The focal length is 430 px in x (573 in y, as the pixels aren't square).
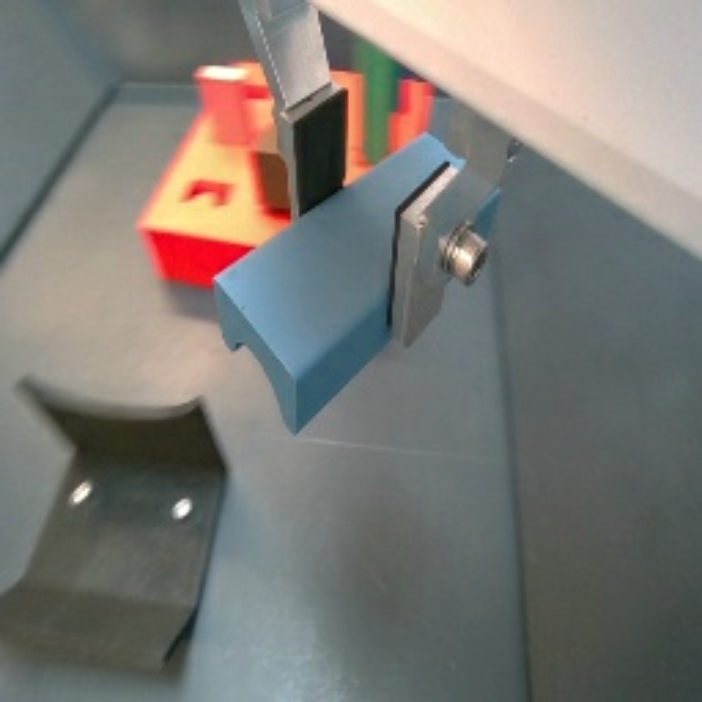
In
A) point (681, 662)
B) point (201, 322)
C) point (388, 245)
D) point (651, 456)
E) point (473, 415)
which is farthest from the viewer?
point (201, 322)

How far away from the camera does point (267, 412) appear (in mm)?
342

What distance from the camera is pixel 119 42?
1.870 feet

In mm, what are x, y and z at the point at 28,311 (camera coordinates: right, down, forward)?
(-296, -28, 399)

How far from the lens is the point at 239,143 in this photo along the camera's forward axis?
424 mm

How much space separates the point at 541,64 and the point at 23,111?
1.995ft

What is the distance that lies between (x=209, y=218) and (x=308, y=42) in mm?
274

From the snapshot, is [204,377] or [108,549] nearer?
[108,549]

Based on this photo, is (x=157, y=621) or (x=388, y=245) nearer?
(x=388, y=245)

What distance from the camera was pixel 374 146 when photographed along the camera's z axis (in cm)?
39.2

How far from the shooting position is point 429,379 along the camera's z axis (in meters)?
0.352

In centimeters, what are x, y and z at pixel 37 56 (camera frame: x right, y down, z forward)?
(-37.4, -27.1, 51.9)

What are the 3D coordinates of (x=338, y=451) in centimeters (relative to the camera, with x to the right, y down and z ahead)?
(-0.3, 5.7, 32.4)

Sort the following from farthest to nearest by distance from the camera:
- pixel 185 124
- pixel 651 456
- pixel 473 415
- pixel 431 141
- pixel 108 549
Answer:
pixel 185 124 → pixel 473 415 → pixel 108 549 → pixel 651 456 → pixel 431 141

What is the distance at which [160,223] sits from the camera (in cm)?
37.5

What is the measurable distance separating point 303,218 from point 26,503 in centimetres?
30.2

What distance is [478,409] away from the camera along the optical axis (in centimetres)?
33.8

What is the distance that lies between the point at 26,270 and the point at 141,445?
0.243 meters

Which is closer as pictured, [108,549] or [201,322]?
[108,549]

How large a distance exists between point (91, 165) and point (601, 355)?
1.793 feet

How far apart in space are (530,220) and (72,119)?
54.2 centimetres

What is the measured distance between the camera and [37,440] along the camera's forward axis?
0.335 m

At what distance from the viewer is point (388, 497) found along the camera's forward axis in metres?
0.307
